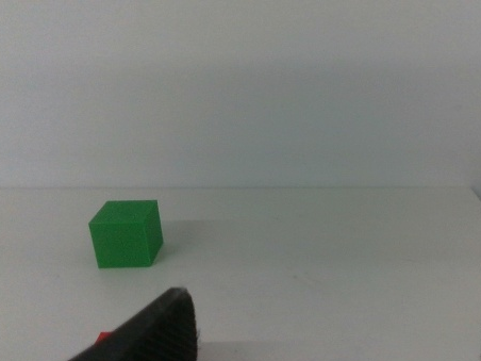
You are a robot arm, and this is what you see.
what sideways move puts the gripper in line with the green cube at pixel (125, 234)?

Left by 190 mm

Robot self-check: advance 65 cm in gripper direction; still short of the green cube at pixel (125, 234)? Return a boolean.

False

